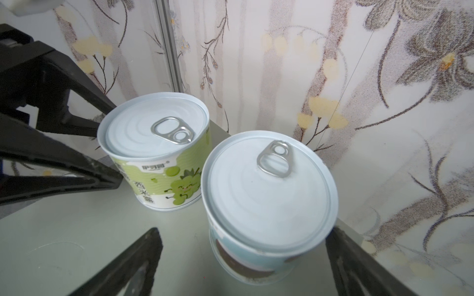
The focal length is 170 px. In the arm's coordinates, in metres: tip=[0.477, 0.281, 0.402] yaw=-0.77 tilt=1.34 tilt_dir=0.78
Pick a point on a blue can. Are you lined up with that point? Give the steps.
Blue can: pixel (267, 205)
Going straight down, the gripper lands at: (241, 237)
Error right in the image ~ 0.012 m
Error up in the image ~ 0.006 m
Image right, in the arm's axes = (cos(yaw), sin(yaw)) = (cos(-0.77), sin(-0.77)) = (0.718, -0.696)
Image up, in the arm's axes = (-sin(yaw), cos(yaw)) = (0.696, 0.718)
Move = error right * image right + error up * image up = 0.012 * (0.718, -0.696) + 0.006 * (0.696, 0.718) = (0.013, -0.004) m
New position = tip + move = (0.477, 0.281) + (0.013, -0.004) = (0.490, 0.277) m
Length of the move = sqrt(0.013**2 + (-0.004)**2) = 0.014 m
Lined up (within 0.02 m)? 0.014 < 0.02, so yes
